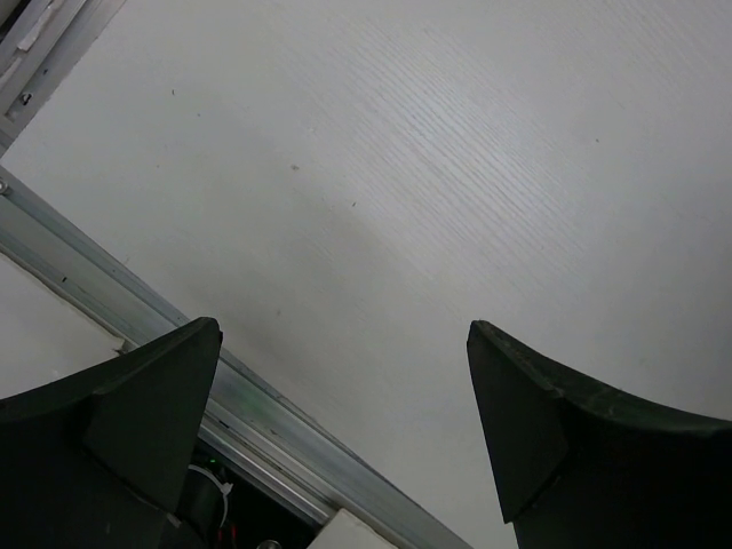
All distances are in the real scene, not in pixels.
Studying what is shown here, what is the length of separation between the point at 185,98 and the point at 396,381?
250 millimetres

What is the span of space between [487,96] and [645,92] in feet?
0.374

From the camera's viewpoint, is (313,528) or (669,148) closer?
(669,148)

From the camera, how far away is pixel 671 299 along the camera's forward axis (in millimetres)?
339

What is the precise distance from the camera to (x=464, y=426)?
34.7cm

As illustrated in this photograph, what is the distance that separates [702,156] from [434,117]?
20.1cm

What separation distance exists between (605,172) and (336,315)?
221 millimetres

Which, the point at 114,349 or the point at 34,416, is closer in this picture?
the point at 34,416

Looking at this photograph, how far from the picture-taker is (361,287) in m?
0.328

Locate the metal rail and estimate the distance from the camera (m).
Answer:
[104, 292], 0.323 m

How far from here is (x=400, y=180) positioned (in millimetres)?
318

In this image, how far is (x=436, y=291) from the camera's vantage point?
331 mm

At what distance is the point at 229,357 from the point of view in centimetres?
33.2

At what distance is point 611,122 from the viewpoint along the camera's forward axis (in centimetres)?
31.8

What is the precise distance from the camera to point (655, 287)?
338mm

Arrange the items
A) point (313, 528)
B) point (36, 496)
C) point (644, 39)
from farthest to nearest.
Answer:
point (313, 528)
point (644, 39)
point (36, 496)

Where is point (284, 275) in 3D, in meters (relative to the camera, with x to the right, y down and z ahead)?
(-0.053, -0.003, 0.324)

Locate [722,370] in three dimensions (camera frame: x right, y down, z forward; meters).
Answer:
(0.287, 0.072, 0.350)
